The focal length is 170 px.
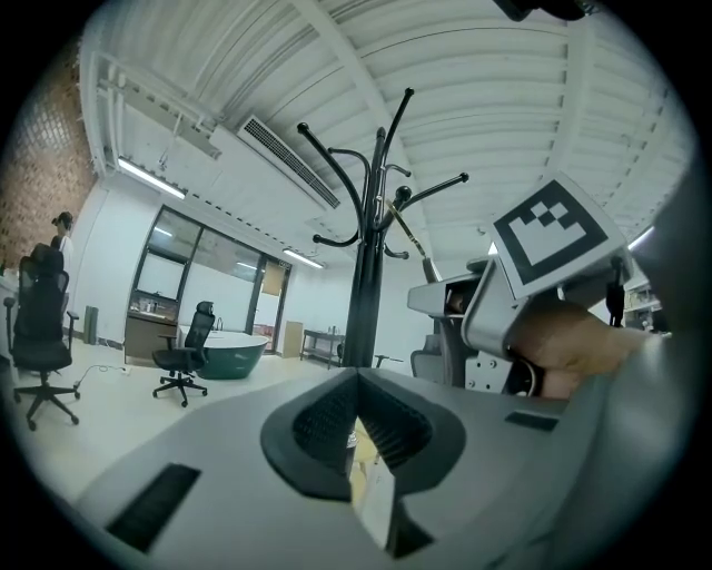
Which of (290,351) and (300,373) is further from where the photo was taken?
(290,351)

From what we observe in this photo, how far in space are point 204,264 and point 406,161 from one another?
5.842 meters

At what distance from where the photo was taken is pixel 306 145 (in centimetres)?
215.9

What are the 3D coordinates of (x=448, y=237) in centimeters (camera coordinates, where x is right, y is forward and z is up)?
(237.0, 416.1, 107.0)

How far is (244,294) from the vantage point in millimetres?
5173

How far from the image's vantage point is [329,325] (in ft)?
20.633

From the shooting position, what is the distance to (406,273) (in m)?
5.512

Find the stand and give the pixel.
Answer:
(362, 256)

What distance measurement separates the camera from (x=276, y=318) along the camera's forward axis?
20.446 ft

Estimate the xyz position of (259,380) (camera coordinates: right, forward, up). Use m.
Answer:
(-2.420, 3.347, -2.475)

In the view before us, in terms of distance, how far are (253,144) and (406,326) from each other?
5437 mm

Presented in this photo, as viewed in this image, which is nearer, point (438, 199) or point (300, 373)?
point (438, 199)

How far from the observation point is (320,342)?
627.6cm

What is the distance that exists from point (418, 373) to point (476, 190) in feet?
10.463

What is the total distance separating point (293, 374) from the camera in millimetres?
4237

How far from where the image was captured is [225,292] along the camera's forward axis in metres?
4.590

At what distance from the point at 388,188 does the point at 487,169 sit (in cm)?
177.2
